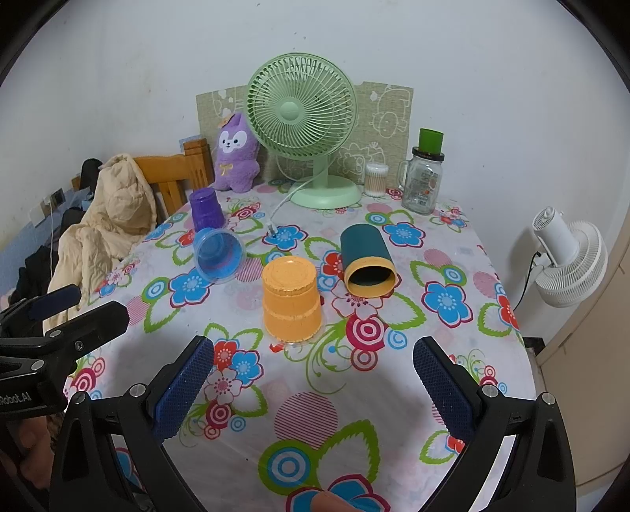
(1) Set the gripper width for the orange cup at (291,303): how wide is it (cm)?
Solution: About 5.8 centimetres
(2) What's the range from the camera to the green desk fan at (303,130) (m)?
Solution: About 0.373 metres
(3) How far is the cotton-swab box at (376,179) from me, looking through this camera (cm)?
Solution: About 53.2 centimetres
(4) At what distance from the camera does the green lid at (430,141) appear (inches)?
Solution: About 15.7 inches
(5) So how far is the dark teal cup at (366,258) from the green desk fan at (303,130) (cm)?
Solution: About 25.8 centimetres
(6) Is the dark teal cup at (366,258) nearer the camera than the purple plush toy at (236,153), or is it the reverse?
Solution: The dark teal cup
